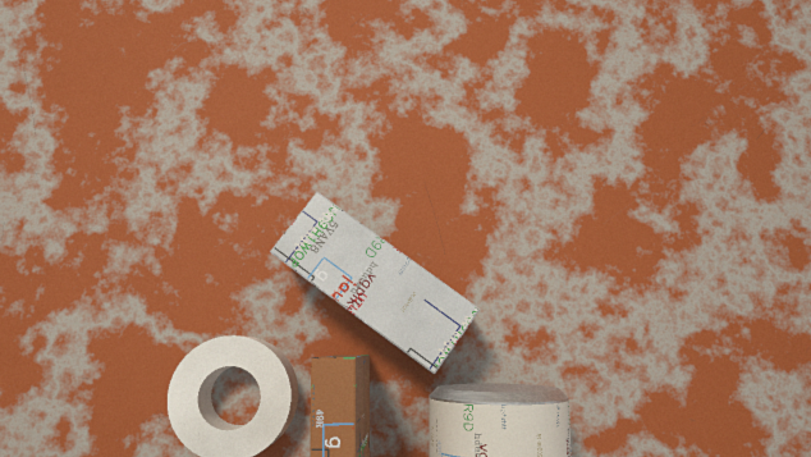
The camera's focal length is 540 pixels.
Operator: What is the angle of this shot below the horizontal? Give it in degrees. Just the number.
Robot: 77
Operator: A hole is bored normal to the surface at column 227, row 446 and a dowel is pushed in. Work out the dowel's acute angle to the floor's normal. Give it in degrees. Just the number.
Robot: 0
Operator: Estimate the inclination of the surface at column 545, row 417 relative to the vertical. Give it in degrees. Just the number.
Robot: 61
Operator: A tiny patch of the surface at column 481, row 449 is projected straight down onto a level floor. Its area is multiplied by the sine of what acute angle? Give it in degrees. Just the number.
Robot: 68
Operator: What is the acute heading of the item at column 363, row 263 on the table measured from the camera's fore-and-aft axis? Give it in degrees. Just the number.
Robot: 53
